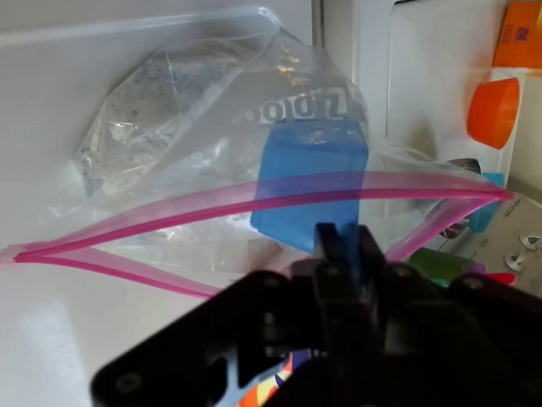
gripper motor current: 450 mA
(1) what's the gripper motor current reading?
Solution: 450 mA
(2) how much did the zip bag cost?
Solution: i can't tell what the bag cost from a photo.
(3) What's the camera's distance to the blue plastic scoop at <301, 219>? Measure in centimeters. Round it.
Solution: 18cm
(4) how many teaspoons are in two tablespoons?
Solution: there are six teaspoons in two tablespoons.
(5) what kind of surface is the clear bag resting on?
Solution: a smooth white surface
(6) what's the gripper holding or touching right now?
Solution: a blue plastic scoop
(7) Camera-wise, the spot at <424, 132> or the spot at <130, 393>, which is closer?
Solution: The spot at <130, 393>
(8) Say the depth of the spot at <100, 132>. Measure in centimeters. Round it.
Solution: 27cm
